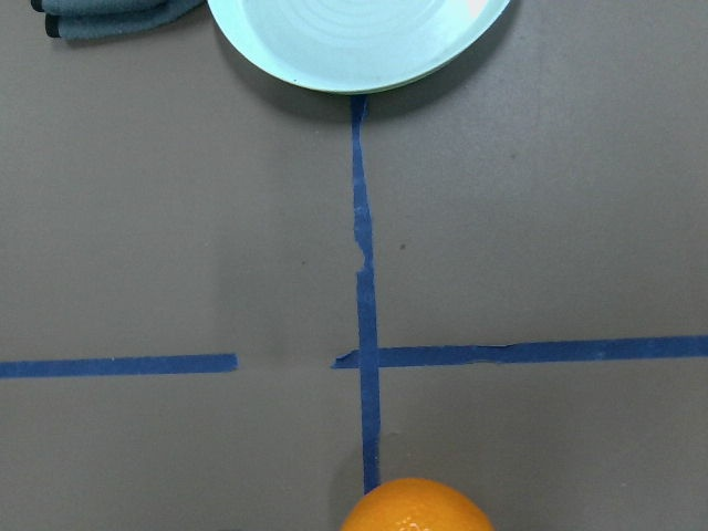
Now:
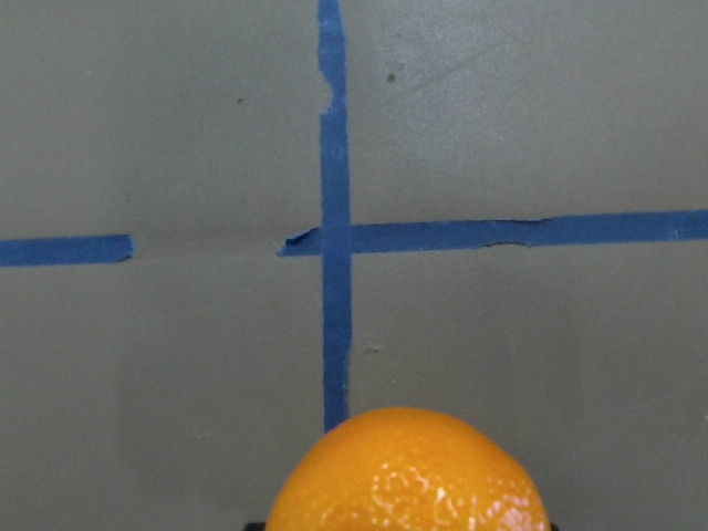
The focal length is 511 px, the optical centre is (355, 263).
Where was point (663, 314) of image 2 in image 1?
[591, 412]
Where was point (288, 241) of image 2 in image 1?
[337, 359]
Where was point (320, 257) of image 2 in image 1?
[358, 369]
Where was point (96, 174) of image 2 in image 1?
[212, 312]
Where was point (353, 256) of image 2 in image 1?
[380, 369]
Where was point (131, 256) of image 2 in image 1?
[236, 368]
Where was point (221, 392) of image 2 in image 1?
[296, 460]
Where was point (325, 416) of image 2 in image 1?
[364, 477]
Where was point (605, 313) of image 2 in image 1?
[551, 411]
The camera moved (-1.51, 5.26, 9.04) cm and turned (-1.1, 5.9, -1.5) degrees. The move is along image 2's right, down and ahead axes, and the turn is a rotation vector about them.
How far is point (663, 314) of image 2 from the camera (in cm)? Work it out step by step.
Match in image 1: (591, 412)
Lens distortion: small
With the camera's turn undone = (591, 412) rotated by (1.1, -5.9, 1.5) degrees = (525, 401)
Parallax in x = 525 - 663 = -138 px
Pixels from centre = 525 - 355 = 170 px
Depth = (focal length × move right - pixels from centre × move ahead) / parallax = (511 × (-1.51) - 170 × 9.04) / (-138) = (-771.61 - 1536.8) / (-138) = -2308.41 / (-138) = 16.7 cm
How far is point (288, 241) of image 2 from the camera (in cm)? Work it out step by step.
Match in image 1: (337, 359)
Lens distortion: small
With the camera's turn undone = (337, 359) rotated by (1.1, -5.9, 1.5) degrees = (282, 349)
Parallax in y = 349 - 241 = 108 px
Pixels from centre = 349 - 263 = 86 px
Depth = (focal length × move down - pixels from centre × move ahead) / parallax = (511 × 5.26 - 86 × 9.04) / 108 = (2687.86 - 777.44) / 108 = 1910.42 / 108 = 17.7 cm
